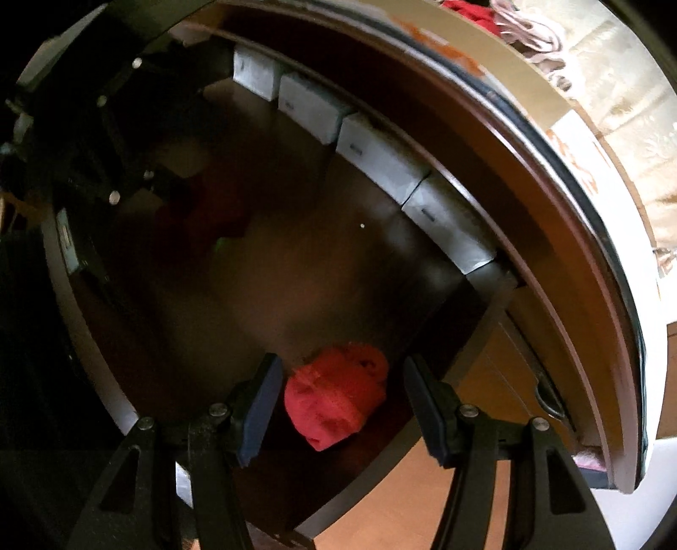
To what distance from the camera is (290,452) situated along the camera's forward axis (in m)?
0.161

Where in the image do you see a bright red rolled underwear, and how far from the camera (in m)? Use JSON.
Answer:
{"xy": [336, 398], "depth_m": 0.136}

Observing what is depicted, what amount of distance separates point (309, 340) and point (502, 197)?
159 mm

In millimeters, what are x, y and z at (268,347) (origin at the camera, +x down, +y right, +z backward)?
(41, -54, -183)

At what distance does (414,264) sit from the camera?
23.0 cm

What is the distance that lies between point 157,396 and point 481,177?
254 millimetres

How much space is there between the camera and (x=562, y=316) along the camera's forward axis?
11.9cm

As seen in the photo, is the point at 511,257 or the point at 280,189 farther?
the point at 280,189

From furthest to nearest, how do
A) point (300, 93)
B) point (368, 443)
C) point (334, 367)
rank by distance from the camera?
point (300, 93) > point (334, 367) > point (368, 443)

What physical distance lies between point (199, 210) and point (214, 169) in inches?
1.92

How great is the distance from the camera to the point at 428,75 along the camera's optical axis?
0.087 meters

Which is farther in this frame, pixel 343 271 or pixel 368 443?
pixel 343 271

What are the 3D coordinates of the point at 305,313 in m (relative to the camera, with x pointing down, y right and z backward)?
(0.017, -0.028, -0.197)

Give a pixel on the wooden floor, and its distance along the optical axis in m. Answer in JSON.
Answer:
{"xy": [403, 499], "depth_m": 0.203}

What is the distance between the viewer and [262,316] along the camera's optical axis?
18.8 cm

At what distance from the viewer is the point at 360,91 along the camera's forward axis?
124 millimetres

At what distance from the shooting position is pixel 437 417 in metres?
0.072

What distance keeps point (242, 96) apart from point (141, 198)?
0.589 ft

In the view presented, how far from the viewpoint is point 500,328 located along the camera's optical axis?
0.197 m
